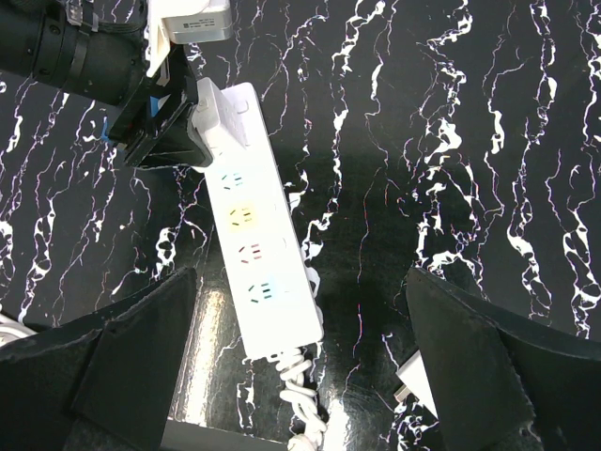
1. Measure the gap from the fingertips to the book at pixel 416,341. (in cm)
not in the image
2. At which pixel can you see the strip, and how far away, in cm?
292,320, 36.3cm
